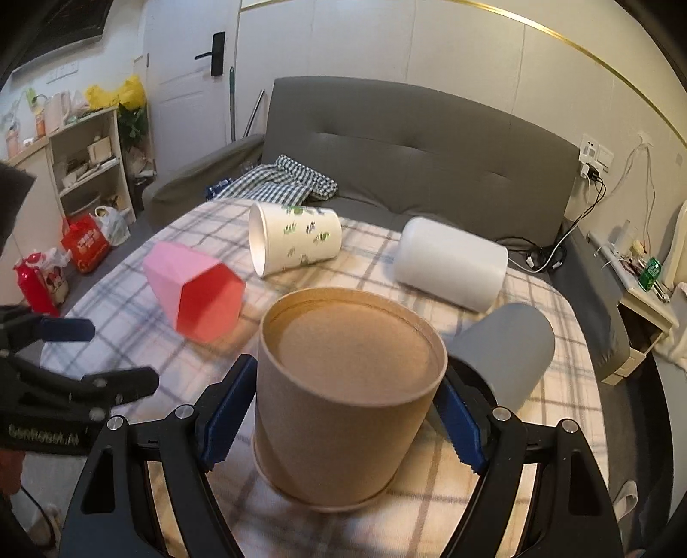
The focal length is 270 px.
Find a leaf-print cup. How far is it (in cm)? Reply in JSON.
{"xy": [287, 237], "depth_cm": 22.5}
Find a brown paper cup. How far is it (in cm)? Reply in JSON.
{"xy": [351, 367], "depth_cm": 9.4}
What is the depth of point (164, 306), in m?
0.167
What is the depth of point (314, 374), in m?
0.088
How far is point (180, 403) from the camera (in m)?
0.148
